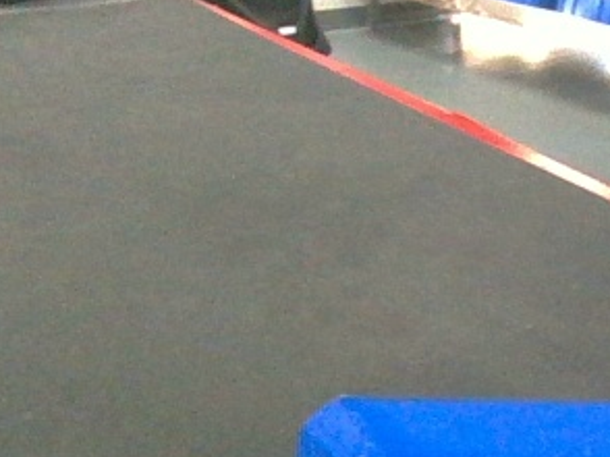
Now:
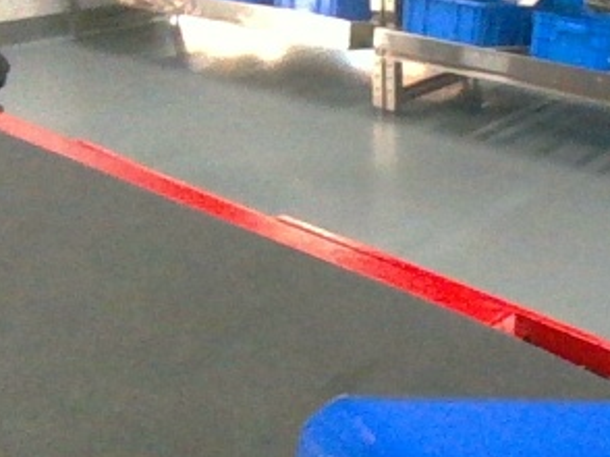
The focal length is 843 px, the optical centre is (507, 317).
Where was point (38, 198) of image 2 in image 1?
[429, 153]
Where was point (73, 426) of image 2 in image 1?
[496, 334]
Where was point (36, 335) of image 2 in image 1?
[451, 260]
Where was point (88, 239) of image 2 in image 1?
[476, 191]
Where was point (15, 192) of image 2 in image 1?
[410, 147]
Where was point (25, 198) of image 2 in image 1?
[419, 152]
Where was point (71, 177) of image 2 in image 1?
[451, 140]
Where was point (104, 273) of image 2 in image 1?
[494, 219]
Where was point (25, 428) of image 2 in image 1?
[460, 330]
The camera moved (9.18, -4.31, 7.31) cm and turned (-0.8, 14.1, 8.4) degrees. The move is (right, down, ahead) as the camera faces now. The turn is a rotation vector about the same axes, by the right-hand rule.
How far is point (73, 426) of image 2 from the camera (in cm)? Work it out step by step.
In image 1: (496, 334)
Lens distortion: small
With the camera's turn undone = (496, 334) rotated by (0.8, -14.1, -8.4) degrees = (286, 340)
Shift in x = 286 − 73 = 213 px
Pixels from centre = 286 − 507 = -221 px
Depth = (focal length × move right − pixels from centre × move ahead) ÷ shift = (843 × 9.18 − (-221) × 7.31) ÷ 213 = (7738.74 − (-1615.51)) ÷ 213 = 9354.25 ÷ 213 = 43.9 cm
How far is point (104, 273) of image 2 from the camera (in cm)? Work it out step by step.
In image 1: (494, 219)
Lens distortion: small
With the camera's turn undone = (494, 219) rotated by (0.8, -14.1, -8.4) degrees = (266, 222)
Shift in x = 266 − 104 = 162 px
Pixels from centre = 266 − 507 = -241 px
Depth = (focal length × move right − pixels from centre × move ahead) ÷ shift = (843 × 9.18 − (-241) × 7.31) ÷ 162 = (7738.74 − (-1761.71)) ÷ 162 = 9500.45 ÷ 162 = 58.6 cm
